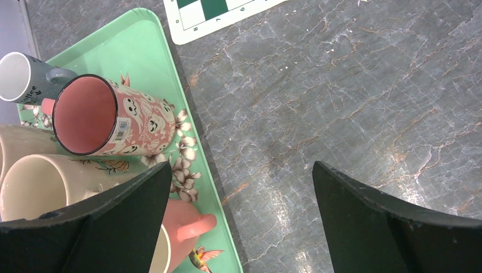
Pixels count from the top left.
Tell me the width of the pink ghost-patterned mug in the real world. 78mm
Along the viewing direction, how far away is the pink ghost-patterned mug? 276mm
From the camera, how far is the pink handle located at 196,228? 244mm
